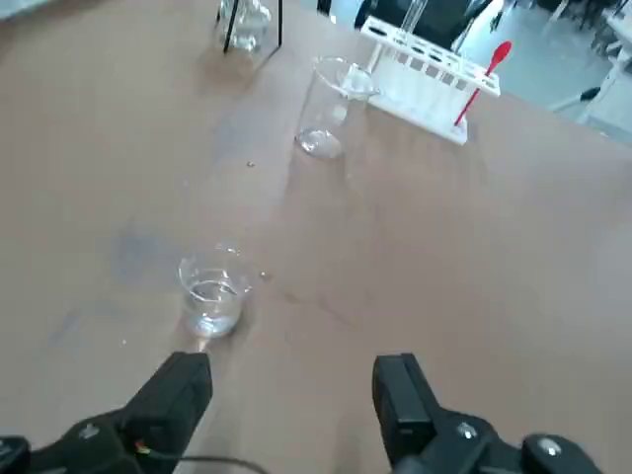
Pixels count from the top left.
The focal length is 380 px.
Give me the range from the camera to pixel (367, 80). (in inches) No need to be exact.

About 18 inches

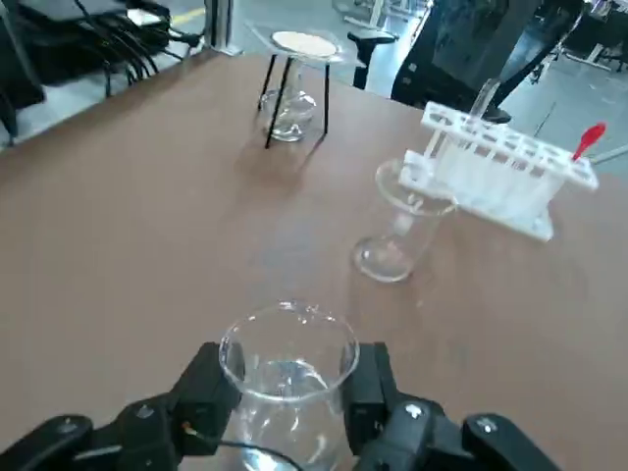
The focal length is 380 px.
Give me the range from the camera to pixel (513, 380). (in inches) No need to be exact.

About 13 inches

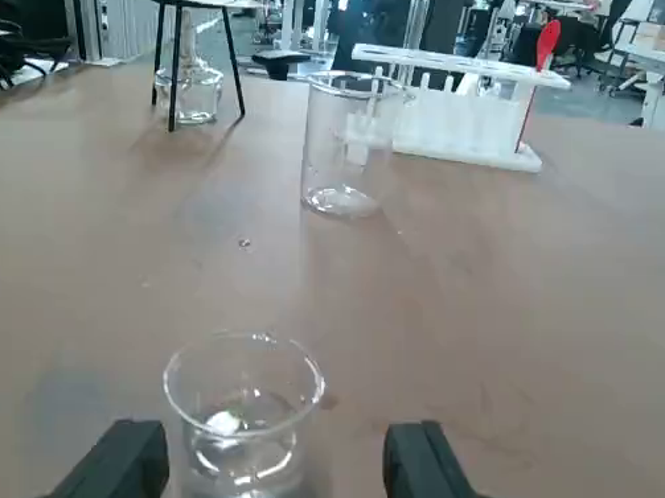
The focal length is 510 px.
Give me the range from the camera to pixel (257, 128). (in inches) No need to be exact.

About 23 inches

